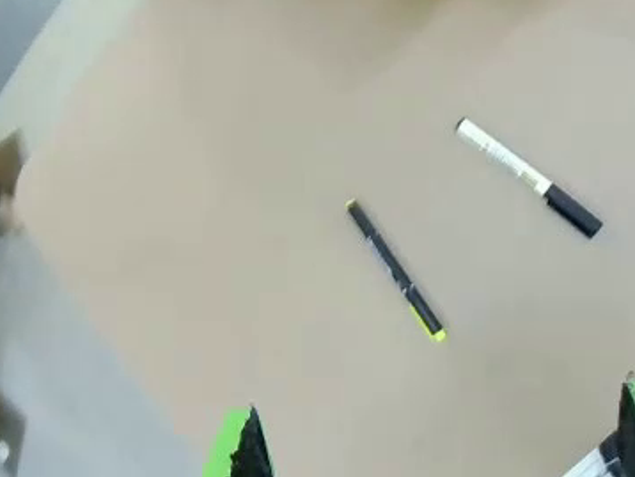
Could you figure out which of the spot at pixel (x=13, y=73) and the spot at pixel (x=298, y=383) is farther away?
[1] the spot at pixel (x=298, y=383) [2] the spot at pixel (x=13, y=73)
2
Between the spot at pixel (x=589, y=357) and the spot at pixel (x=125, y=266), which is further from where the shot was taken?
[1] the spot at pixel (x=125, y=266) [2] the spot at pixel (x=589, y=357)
1
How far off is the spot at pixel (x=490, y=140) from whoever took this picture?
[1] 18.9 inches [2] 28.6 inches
1
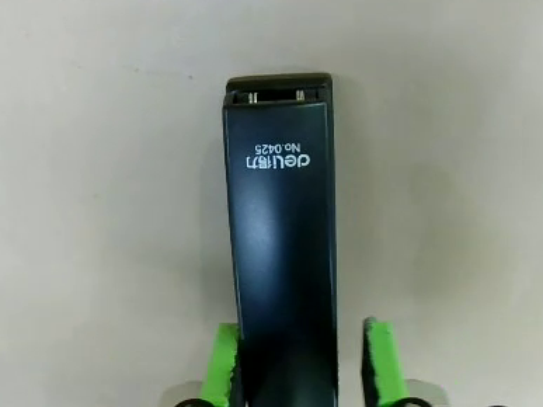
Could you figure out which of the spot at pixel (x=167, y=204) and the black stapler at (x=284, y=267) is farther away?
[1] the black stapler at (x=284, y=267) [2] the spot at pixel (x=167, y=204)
2
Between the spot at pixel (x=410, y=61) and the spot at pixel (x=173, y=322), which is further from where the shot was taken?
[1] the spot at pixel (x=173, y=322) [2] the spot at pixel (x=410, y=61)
1
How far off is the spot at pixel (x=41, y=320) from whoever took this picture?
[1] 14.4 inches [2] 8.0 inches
2
